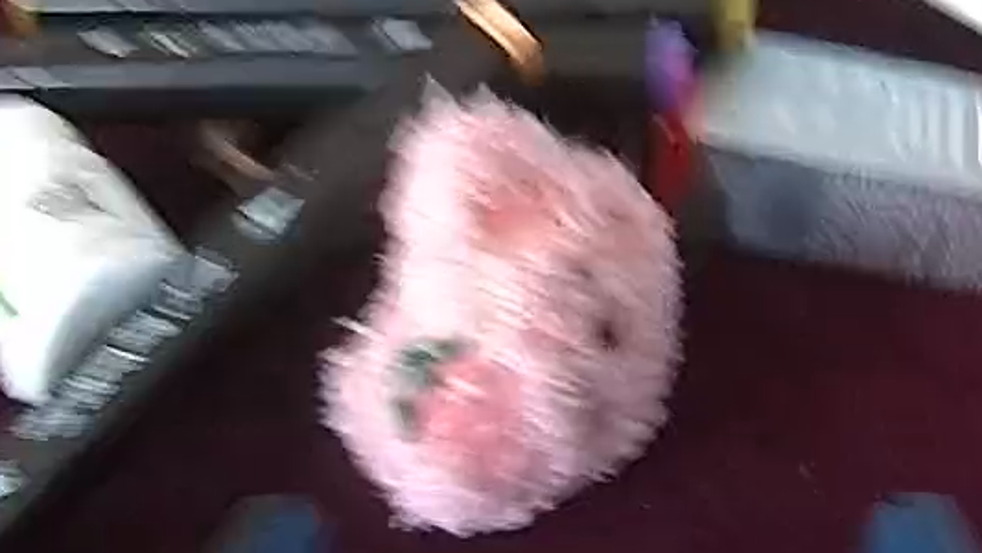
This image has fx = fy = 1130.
For my lab report, what is the width of the fluffy pink toy?
Answer:
4.3 centimeters
Estimate the distance from the camera to the fluffy pink toy.
Answer:
14.4 centimeters
